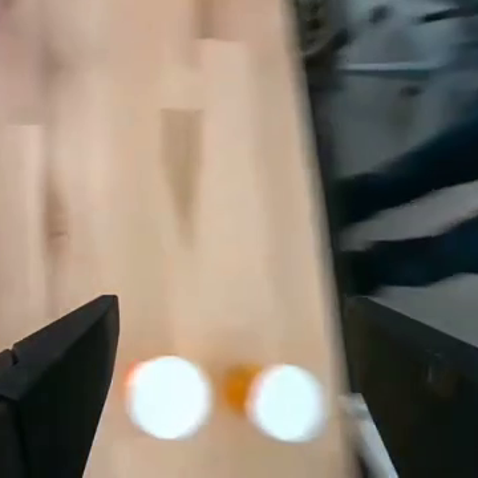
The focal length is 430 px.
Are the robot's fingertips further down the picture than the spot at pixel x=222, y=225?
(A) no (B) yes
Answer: B
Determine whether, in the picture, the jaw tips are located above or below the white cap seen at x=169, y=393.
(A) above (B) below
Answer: A
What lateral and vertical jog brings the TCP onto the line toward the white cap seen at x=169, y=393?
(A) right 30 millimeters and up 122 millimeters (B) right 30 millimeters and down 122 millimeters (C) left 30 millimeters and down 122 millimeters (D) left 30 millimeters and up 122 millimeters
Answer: C
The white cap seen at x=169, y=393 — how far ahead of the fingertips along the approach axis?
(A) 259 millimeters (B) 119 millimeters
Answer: B
